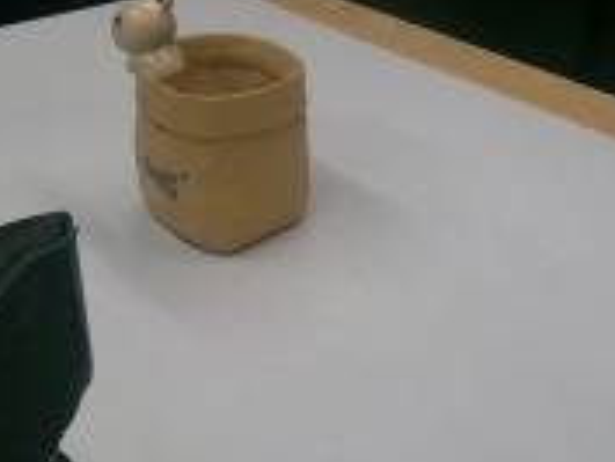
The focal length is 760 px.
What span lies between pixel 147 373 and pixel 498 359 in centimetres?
13.1

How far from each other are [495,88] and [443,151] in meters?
0.133

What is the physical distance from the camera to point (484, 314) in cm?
31.0

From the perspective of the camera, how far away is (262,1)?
0.654m

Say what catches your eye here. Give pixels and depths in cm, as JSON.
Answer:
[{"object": "pot", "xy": [224, 140], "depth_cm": 31.5}]

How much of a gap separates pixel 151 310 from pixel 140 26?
4.68 inches

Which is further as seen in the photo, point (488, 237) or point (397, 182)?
point (397, 182)

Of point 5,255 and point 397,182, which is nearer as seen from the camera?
point 5,255

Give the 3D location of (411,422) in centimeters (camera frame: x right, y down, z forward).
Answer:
(3.7, 6.6, 26.4)

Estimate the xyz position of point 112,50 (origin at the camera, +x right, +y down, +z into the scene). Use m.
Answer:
(-0.140, -0.132, 0.557)

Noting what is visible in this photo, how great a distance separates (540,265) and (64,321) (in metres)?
0.283

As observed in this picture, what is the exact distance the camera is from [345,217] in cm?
37.2

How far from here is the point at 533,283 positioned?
32.6cm

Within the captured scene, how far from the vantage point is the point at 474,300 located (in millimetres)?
317

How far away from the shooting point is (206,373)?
287 mm

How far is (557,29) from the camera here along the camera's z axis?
1.556 meters

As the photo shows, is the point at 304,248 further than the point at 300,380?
Yes

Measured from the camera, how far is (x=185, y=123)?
0.312 meters
